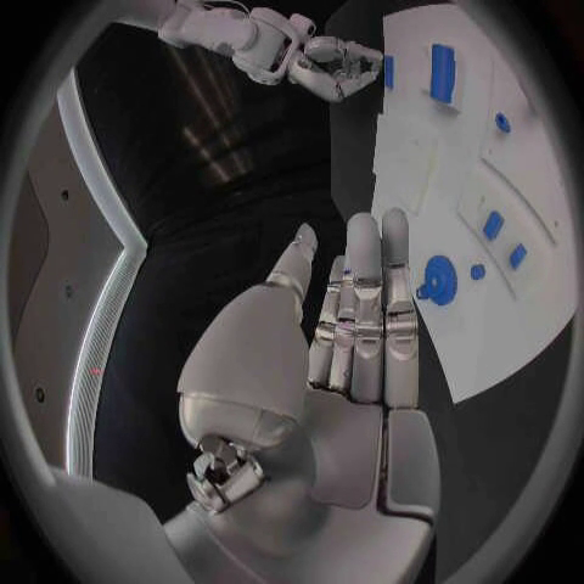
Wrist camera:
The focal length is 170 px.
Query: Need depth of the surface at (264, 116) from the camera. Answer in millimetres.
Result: It's roughly 783 mm from the lens.
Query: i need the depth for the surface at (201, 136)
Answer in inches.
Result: It's roughly 32.2 in from the lens.
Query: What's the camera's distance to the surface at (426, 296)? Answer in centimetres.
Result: I'd estimate 21.1 cm.
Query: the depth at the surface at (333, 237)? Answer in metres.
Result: 0.945 m, roughly.
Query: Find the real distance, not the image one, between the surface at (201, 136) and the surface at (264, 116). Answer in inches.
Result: About 17.5 in.
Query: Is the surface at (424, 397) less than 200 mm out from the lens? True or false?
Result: false
